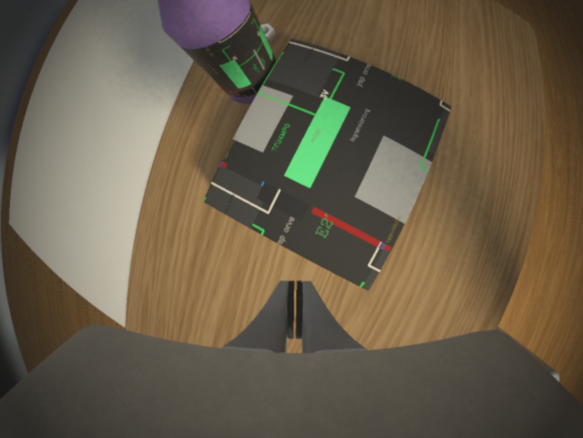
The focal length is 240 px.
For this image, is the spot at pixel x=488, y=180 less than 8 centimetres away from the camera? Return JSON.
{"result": false}
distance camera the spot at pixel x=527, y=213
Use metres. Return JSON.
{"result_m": 0.162}
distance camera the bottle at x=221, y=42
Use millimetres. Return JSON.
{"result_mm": 116}
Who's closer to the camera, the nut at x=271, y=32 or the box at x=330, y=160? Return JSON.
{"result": "box"}
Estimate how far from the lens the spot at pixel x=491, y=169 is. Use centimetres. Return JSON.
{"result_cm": 16.9}
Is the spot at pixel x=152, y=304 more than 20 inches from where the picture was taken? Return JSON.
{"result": false}
